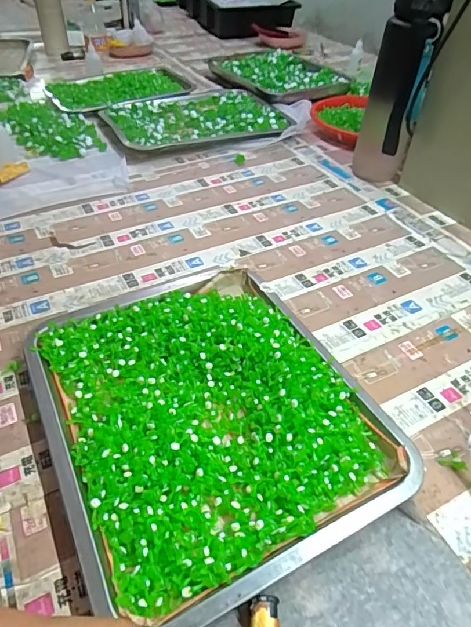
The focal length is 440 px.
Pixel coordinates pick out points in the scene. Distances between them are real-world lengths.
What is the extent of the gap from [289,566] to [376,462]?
0.11m

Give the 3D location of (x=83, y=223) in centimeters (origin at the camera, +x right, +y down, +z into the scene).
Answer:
(-22.1, -13.1, 64.7)

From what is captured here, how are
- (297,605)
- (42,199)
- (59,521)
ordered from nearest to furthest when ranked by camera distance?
(297,605) < (59,521) < (42,199)

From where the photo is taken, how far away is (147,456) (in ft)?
1.12

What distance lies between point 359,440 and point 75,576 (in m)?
0.23

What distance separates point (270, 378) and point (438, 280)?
28.7 centimetres

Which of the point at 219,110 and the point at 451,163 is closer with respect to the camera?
the point at 451,163

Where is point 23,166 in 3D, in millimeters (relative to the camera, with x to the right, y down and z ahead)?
(-367, -254, 766)

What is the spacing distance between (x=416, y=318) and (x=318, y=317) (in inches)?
4.42

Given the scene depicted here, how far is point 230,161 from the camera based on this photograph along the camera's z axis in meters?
0.81

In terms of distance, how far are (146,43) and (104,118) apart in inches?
28.54

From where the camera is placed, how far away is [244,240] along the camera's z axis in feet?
2.00

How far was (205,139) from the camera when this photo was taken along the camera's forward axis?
2.800 feet

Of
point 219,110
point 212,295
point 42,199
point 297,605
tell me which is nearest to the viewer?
point 297,605

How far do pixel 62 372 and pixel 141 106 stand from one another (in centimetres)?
74.3

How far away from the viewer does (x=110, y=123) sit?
92.4cm

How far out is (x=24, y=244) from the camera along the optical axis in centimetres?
59.9

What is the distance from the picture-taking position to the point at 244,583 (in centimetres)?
28.3

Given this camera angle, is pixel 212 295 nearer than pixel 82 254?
Yes

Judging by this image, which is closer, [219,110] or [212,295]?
[212,295]

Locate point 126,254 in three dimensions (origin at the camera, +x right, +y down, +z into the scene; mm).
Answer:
(-145, -78, 588)

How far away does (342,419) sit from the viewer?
1.234 feet

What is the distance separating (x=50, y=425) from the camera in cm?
37.0
